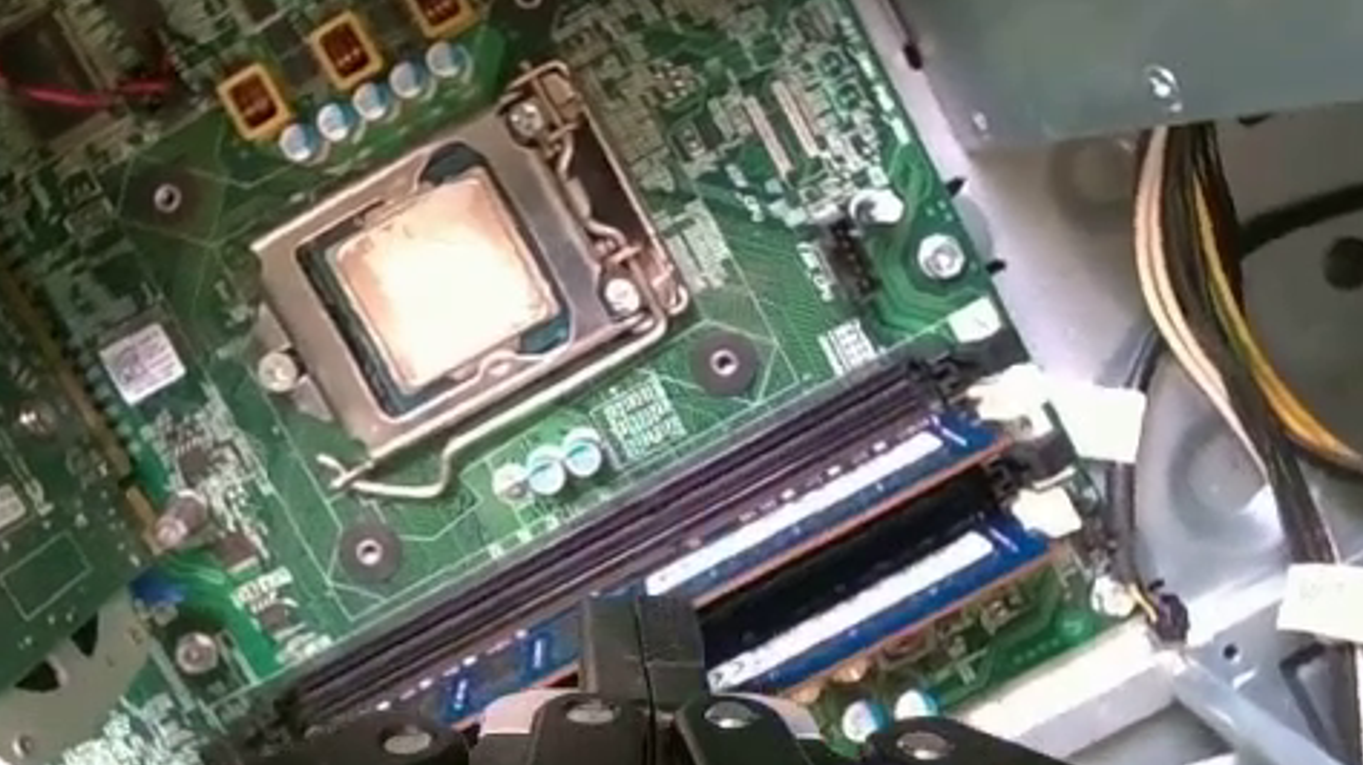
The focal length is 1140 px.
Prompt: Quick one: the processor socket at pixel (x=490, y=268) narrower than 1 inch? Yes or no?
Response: No

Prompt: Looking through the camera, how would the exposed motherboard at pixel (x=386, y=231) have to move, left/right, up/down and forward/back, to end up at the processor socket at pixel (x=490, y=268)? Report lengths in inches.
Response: right: 0.7; down: 0.3; forward: 0.0

